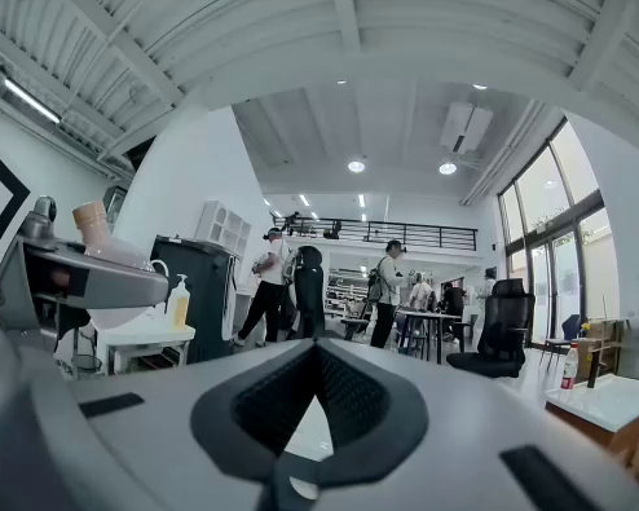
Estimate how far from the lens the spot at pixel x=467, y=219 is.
That's 5.845 metres.

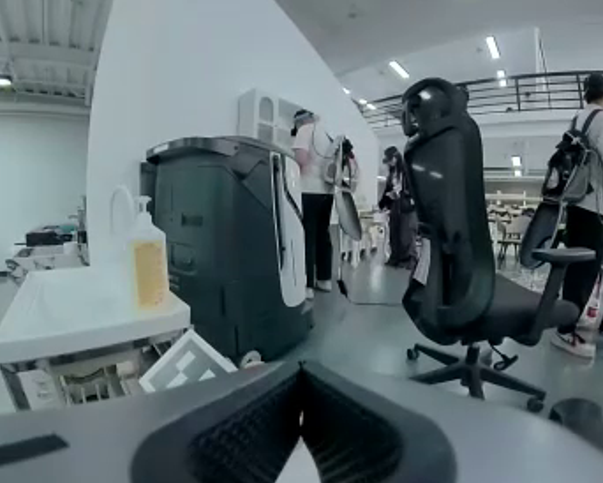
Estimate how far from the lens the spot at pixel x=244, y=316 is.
That's 1.084 metres.

